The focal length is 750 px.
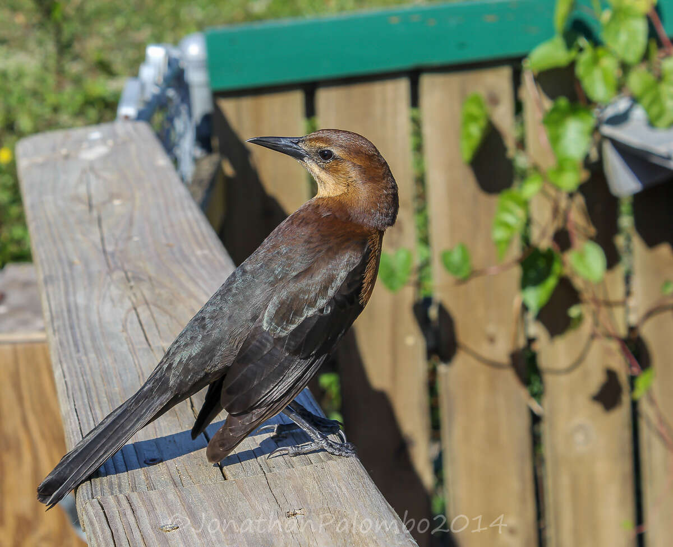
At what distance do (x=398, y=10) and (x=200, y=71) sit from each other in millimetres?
927

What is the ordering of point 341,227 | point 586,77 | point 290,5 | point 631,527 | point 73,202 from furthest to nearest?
point 290,5, point 631,527, point 586,77, point 73,202, point 341,227

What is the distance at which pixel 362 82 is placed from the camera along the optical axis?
3428mm

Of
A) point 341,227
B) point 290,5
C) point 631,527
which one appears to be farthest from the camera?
point 290,5

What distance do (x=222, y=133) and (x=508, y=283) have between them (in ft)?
4.98

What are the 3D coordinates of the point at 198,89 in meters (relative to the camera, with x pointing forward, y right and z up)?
(3.42, -0.63, 0.84)

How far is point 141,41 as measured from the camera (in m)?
7.18

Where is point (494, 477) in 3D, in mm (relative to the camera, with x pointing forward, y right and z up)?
(3668, 770, -997)

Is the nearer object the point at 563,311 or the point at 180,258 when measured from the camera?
the point at 180,258

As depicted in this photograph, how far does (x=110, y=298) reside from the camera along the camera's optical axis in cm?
212

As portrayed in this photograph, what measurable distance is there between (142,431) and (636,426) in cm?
289

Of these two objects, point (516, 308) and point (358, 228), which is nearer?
point (358, 228)

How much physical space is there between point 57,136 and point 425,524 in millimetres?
2502

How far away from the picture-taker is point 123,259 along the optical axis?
2.31 m

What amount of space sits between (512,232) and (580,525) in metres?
1.59

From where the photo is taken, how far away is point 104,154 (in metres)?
2.89

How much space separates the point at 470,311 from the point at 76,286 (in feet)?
6.43

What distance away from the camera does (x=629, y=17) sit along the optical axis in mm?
3006

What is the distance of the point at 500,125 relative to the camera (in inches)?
136

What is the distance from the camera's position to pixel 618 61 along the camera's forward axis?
10.2 ft

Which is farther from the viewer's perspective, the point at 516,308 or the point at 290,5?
the point at 290,5

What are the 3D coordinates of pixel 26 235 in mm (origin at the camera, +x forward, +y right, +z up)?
(5117, -2109, 261)

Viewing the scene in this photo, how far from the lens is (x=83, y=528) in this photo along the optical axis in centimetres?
137
